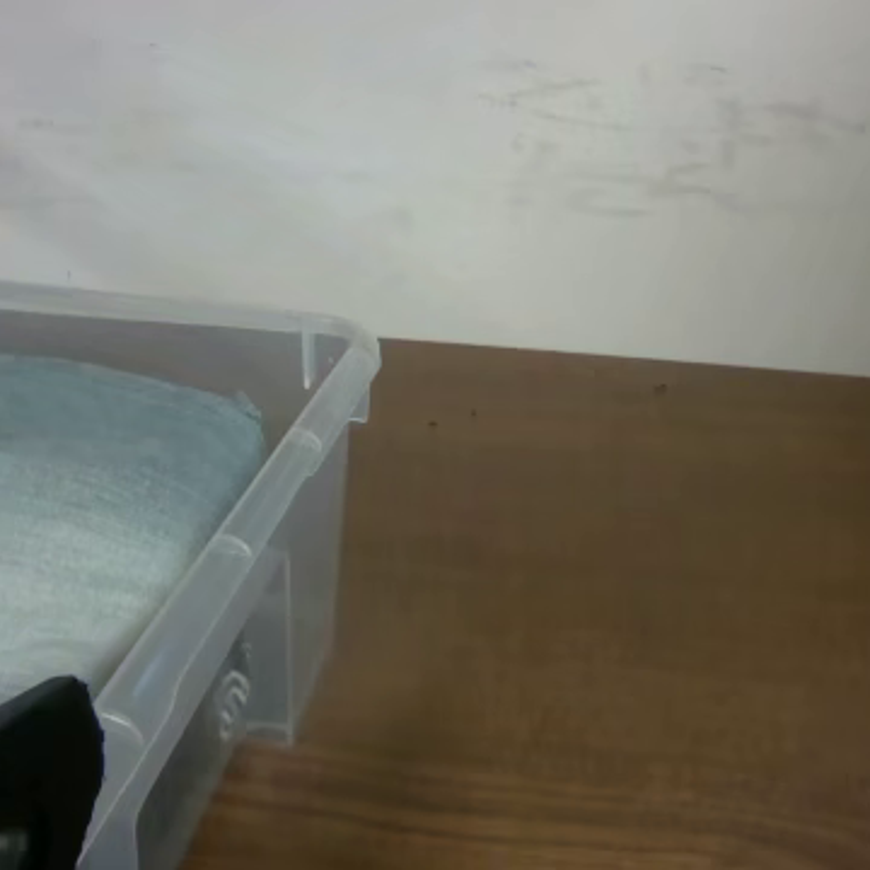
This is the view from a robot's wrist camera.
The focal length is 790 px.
gripper lateral delta to the container located at x=192, y=689 = left by 5.8 cm
the container located at x=192, y=689 depth along approach from the fingertips = 5.4 cm
